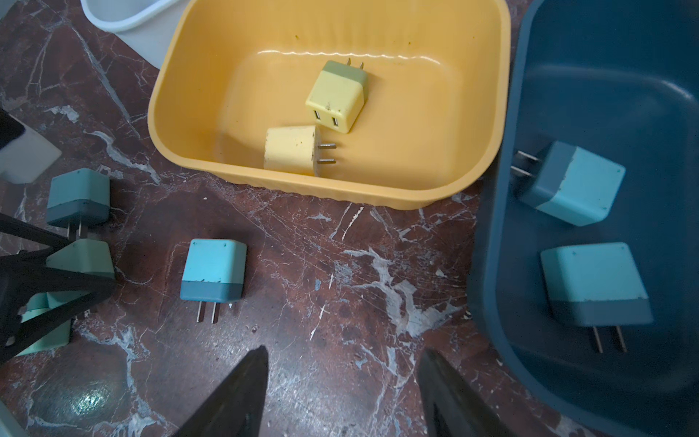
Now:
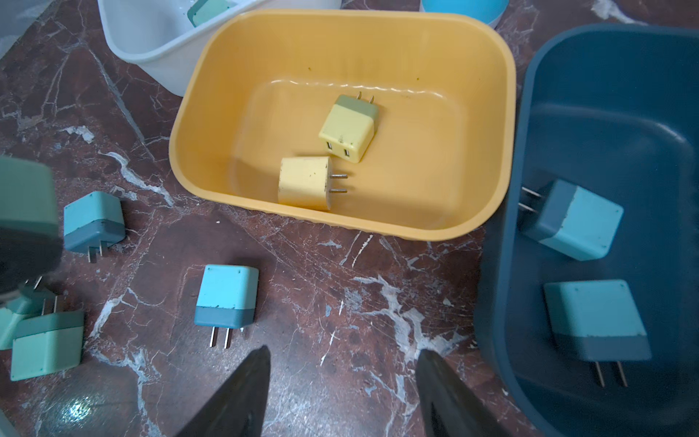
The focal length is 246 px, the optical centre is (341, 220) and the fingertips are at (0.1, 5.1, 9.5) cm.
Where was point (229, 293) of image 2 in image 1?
[215, 266]
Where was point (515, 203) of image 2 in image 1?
[507, 164]
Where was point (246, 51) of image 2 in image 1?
[229, 17]
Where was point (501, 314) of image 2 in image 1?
[492, 279]
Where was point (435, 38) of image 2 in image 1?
out of view
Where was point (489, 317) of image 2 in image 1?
[480, 284]
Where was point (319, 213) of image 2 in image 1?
[306, 178]
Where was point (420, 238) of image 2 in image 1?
[409, 201]
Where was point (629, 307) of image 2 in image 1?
[630, 269]
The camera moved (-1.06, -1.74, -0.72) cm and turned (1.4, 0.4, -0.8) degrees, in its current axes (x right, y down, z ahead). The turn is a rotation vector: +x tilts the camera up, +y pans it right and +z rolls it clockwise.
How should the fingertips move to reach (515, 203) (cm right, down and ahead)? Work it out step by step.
Match in image 1: (507, 164)
Lens distortion: small, but non-square pixels can throw off triangulation
Depth ~ 14.5 cm
Right of the camera = (x - centre x) * depth / focal length = (515 - 341) * 14.5 / 246 = 10.3 cm
Down from the camera = (y - centre y) * depth / focal length = (203 - 220) * 14.5 / 246 = -1.0 cm
From the fingertips = (right, down, depth) - fingertips = (10.3, -1.0, 14.5) - (0.1, 5.1, 9.5) = (10.2, -6.1, 5.0) cm
Would the fingertips close on that exact spot? no
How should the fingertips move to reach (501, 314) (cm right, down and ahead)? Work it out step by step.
Match in image 1: (492, 279)
Lens distortion: small, but non-square pixels can throw off triangulation
Depth ~ 13.2 cm
Right of the camera ~ 8.7 cm
Down from the camera ~ 4.7 cm
From the fingertips = (right, down, depth) - fingertips = (8.7, 4.7, 13.2) - (0.1, 5.1, 9.5) = (8.6, -0.4, 3.7) cm
Would the fingertips close on that exact spot? no
